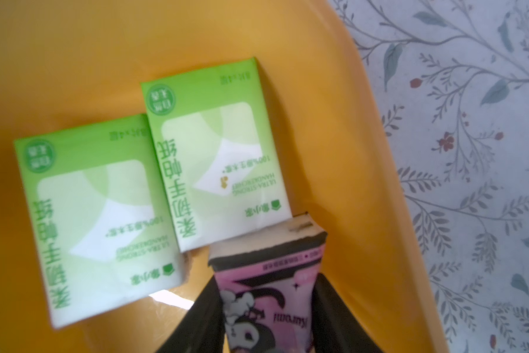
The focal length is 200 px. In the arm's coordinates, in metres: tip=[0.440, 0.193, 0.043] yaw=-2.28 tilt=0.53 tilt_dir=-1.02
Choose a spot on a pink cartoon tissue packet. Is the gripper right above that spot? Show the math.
Pink cartoon tissue packet: pixel (263, 305)
Spot straight below the gripper: (269, 286)
Error right in the image ≈ -0.006 m
Error up in the image ≈ 0.004 m
Image right, in the arm's axes = (cos(yaw), sin(yaw)) = (cos(-2.28), sin(-2.28)) = (-0.651, -0.759)
Image up, in the arm's axes = (-sin(yaw), cos(yaw)) = (0.759, -0.651)
Move = error right * image right + error up * image up = -0.006 * (-0.651, -0.759) + 0.004 * (0.759, -0.651) = (0.007, 0.002) m
New position = tip + move = (0.440, 0.193) + (0.007, 0.002) = (0.447, 0.195) m
Distance to move = sqrt(0.007^2 + 0.002^2) = 0.007 m
Lined up (within 0.02 m)? 0.007 < 0.02, so yes
